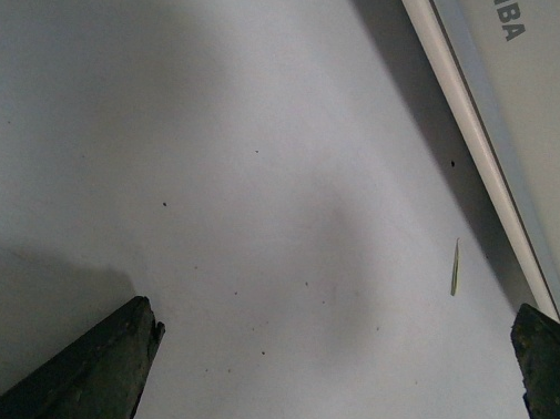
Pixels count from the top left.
I'm trying to figure out if the point at (132,32) or the point at (278,370) is closer to the camera. Which? Reply in plain English. The point at (132,32) is closer to the camera.
Tell me the distance between the point at (278,370) and the point at (132,32). Round it. Reply in plain English. The distance is about 10 cm.
Distance, the point at (182,150) to the point at (438,38)? Round it. Reply in plain English. That's roughly 10 cm.
Which is at a greater distance from the camera, the point at (438,38) or the point at (182,150)? Reply in plain English. The point at (438,38) is further.
Which one is closer up, the point at (360,153) or the point at (161,63)? Reply in plain English. Should be the point at (161,63).
